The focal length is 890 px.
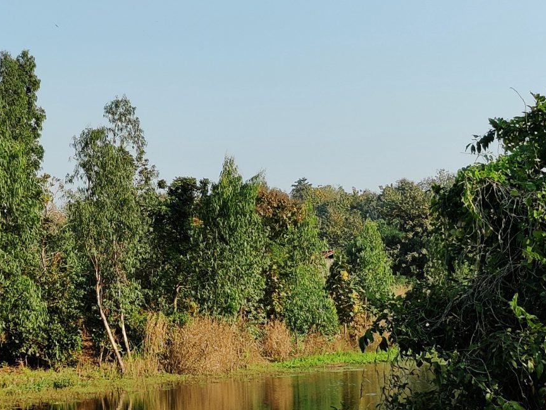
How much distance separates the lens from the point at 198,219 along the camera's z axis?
3633 centimetres

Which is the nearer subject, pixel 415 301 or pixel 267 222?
pixel 415 301

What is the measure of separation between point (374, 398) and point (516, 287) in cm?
1812

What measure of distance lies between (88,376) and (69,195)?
6.82 metres

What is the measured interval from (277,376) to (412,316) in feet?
80.0

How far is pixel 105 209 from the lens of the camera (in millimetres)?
32147

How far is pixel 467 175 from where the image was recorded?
34.9 feet

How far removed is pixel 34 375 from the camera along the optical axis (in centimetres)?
3038

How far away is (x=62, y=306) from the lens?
1273 inches

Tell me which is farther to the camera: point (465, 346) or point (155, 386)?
point (155, 386)

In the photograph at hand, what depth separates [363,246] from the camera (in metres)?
45.8

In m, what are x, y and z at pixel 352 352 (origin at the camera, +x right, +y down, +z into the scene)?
(3.51, 6.84, 42.54)

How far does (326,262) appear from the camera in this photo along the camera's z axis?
48.9 meters

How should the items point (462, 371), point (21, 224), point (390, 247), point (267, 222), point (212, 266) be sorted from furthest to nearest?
point (390, 247) → point (267, 222) → point (212, 266) → point (21, 224) → point (462, 371)

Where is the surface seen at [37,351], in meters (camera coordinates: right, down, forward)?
(-8.64, 5.39, 31.82)

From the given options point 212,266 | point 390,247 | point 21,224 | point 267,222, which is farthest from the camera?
point 390,247

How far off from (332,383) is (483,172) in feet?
75.2

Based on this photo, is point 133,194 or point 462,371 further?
point 133,194

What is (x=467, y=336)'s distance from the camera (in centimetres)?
1070

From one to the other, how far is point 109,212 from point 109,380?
606 centimetres

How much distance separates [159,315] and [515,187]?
25.5m

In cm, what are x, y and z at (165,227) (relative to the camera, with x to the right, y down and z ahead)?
(-449, 95, 3677)

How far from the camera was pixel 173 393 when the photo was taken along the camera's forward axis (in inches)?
1147
